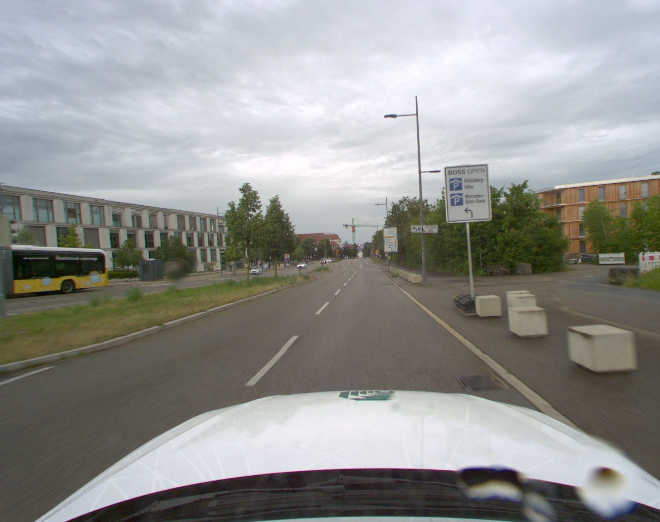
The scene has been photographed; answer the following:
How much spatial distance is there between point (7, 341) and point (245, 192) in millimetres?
17088

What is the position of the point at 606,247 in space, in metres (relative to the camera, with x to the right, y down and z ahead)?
(26.81, -1.28, 30.44)

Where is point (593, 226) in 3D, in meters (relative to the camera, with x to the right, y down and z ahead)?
(25.42, -3.24, 30.39)

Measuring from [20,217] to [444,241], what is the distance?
188ft

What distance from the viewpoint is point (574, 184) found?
58641 mm

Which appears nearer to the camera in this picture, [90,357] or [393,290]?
[90,357]

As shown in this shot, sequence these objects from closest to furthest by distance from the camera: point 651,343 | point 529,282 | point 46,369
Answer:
1. point 651,343
2. point 46,369
3. point 529,282

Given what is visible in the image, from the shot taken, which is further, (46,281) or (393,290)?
(46,281)

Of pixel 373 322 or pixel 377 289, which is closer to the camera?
pixel 373 322

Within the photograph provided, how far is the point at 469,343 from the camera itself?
594 cm

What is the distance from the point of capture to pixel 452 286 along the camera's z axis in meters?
16.7

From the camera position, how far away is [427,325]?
7.88 m

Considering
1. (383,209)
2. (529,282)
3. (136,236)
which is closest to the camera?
(529,282)

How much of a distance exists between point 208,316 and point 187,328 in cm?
202

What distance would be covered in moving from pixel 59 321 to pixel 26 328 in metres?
1.25

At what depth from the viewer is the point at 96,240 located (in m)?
62.5

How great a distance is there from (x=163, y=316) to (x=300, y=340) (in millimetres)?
4589

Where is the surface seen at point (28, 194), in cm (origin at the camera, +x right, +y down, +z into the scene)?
(-4203, -920, 5263)

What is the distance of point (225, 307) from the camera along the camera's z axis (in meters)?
11.9

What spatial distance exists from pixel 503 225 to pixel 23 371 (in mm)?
24167

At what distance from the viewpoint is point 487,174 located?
929cm

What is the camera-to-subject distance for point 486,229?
2325 cm

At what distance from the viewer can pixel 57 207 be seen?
5624 cm
